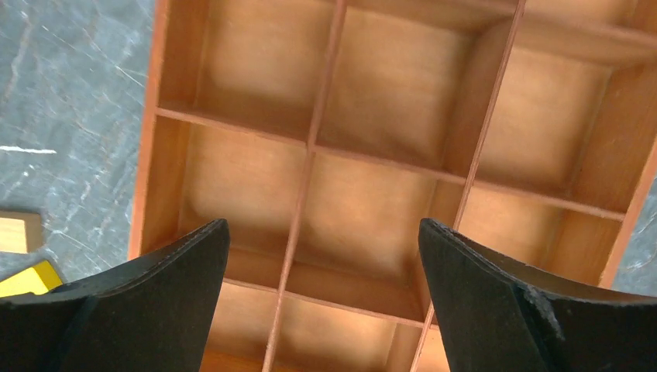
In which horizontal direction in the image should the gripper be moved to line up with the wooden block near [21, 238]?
Left

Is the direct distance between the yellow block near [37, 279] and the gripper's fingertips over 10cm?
Yes

